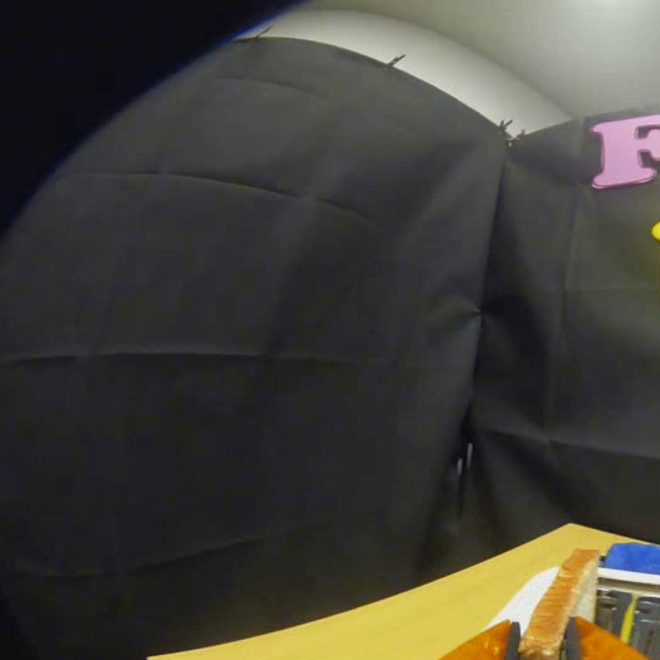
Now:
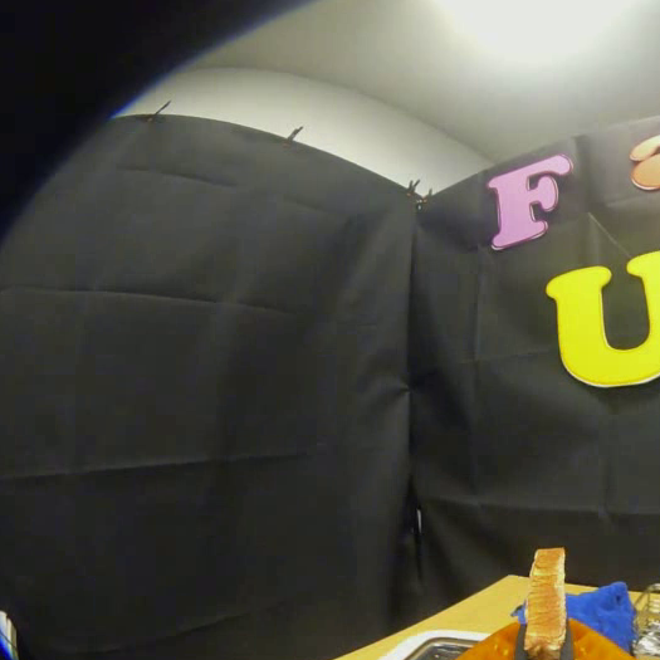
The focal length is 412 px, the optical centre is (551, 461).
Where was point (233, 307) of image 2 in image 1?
[308, 202]
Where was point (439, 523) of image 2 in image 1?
[494, 459]
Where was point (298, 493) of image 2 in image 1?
[346, 410]
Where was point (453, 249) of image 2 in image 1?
[547, 183]
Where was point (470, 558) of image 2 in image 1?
[525, 501]
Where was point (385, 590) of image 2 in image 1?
[421, 529]
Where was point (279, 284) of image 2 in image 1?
[362, 188]
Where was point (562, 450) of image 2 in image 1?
[654, 395]
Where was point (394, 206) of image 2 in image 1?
[484, 140]
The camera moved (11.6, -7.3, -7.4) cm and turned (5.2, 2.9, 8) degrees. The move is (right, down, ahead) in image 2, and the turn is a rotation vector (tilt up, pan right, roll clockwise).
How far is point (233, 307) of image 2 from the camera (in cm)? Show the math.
Same point in image 1: (308, 202)
Lens distortion: too large to triangulate
Depth by eye ≈ 63.2 cm
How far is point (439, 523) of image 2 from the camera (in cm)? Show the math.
Same point in image 1: (494, 459)
Lens distortion: too large to triangulate
Depth by eye ≈ 103.8 cm
